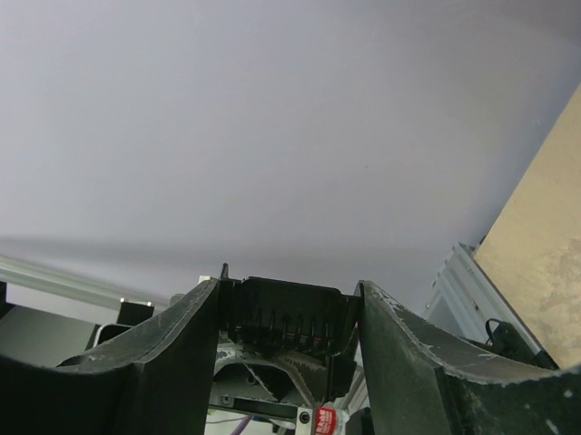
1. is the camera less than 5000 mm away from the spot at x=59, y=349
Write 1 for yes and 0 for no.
1
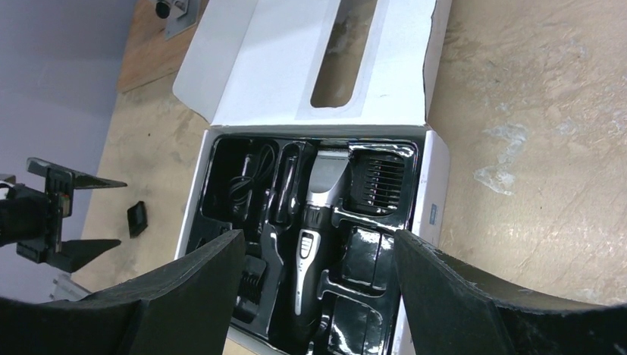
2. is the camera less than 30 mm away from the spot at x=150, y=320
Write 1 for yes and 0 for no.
0
